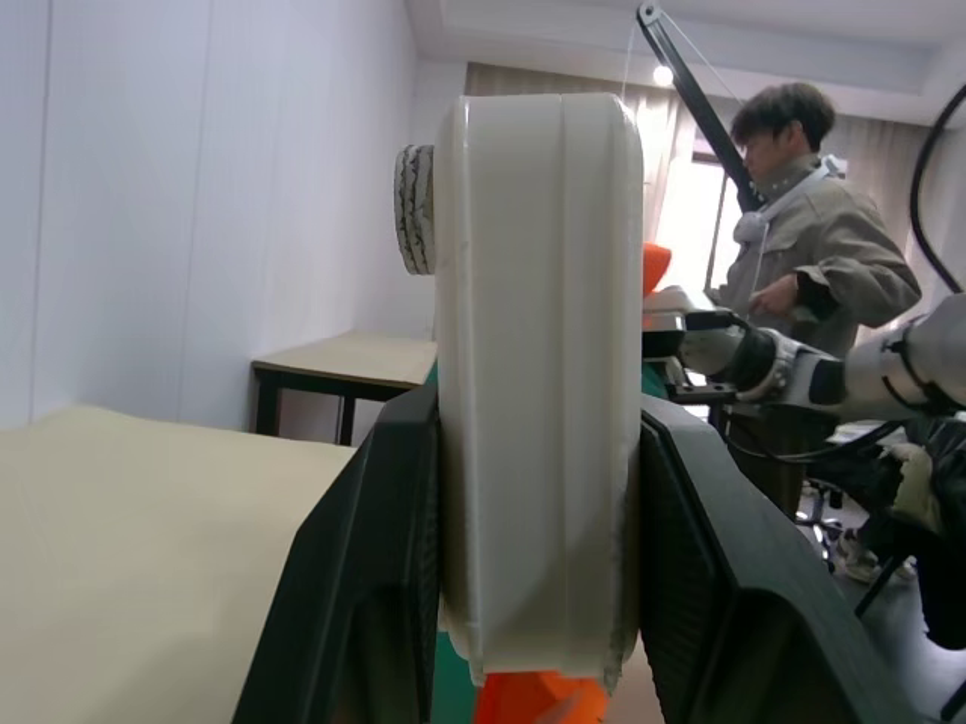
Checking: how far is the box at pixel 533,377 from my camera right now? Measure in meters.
Approx. 0.073 m

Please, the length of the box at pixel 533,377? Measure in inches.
Approx. 2.9 in

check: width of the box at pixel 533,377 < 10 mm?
No

